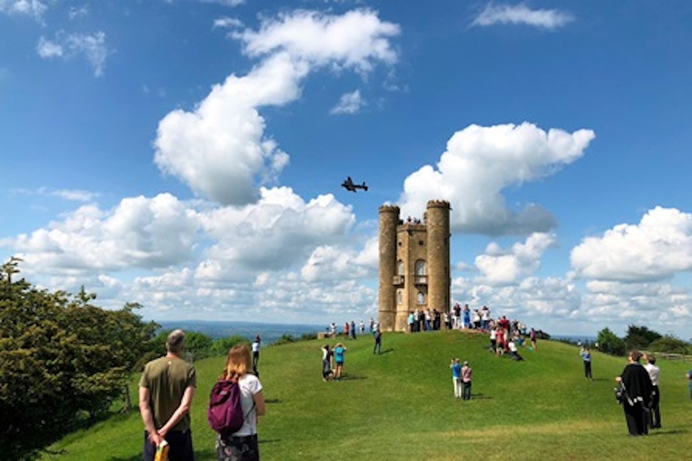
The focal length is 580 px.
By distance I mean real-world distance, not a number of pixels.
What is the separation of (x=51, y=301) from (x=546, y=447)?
17361mm

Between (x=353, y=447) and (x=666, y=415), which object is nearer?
(x=353, y=447)

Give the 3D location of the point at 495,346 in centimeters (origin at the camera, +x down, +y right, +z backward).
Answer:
(688, 890, -3462)

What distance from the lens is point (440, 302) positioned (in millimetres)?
52438

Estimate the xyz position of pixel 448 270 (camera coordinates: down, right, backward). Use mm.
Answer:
(3654, 9356, -53375)

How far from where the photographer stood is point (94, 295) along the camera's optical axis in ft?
75.5

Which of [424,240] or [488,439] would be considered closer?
[488,439]

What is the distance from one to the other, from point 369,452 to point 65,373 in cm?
1082

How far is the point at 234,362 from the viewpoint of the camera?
7406 mm

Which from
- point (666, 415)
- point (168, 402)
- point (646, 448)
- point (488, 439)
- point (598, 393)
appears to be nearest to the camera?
point (168, 402)

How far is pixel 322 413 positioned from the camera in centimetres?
2309

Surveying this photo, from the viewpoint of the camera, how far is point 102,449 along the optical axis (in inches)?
925

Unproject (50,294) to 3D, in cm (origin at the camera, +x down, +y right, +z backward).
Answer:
(241, -1105, -2180)

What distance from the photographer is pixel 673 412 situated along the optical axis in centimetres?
2036

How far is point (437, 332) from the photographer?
40094 millimetres

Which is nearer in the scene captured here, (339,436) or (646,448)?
(646,448)

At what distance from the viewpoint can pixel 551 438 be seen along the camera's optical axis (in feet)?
52.0

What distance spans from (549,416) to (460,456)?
28.4ft

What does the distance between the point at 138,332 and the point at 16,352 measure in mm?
10400

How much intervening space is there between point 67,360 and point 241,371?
48.8 feet

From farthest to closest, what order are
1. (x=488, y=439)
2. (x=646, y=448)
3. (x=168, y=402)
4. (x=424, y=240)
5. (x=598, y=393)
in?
1. (x=424, y=240)
2. (x=598, y=393)
3. (x=488, y=439)
4. (x=646, y=448)
5. (x=168, y=402)

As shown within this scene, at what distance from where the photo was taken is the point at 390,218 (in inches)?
2195

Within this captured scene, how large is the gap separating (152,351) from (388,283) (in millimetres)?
26935
